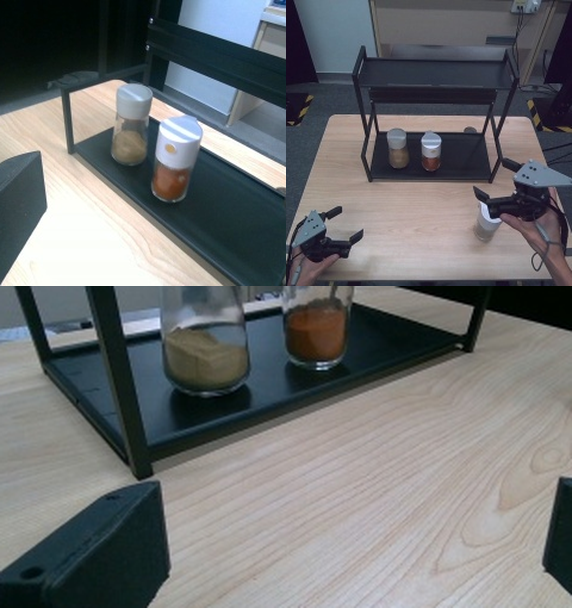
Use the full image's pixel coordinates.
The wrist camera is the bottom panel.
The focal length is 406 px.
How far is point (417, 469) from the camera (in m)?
0.268
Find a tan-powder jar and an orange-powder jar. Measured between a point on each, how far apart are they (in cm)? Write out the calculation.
Tan-powder jar: pixel (201, 331), depth ≈ 28.2 cm
Orange-powder jar: pixel (319, 312), depth ≈ 34.4 cm
Offset in the image plane ≈ 9.1 cm
Depth offset = 34.4 - 28.2 = 6.2 cm
Distance = √(offset in the image plane² + depth offset²) = √(9.1² + 6.2²) = 11.0 cm
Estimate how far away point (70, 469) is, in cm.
25.2
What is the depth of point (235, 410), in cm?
30.4
